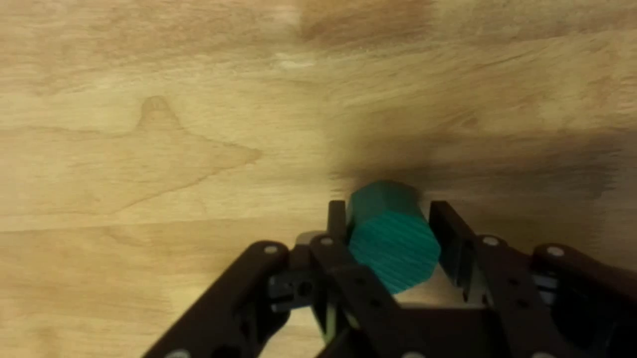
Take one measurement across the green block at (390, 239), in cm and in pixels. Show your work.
Physical size ≈ 5.2 cm
Opposite edges: (367, 184), (411, 287)
Size in the image = sqrt((411 - 367)^2 + (287 - 184)^2) = 112 px
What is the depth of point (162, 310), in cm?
23.6
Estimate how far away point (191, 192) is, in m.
0.20
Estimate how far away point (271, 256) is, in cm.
11.4
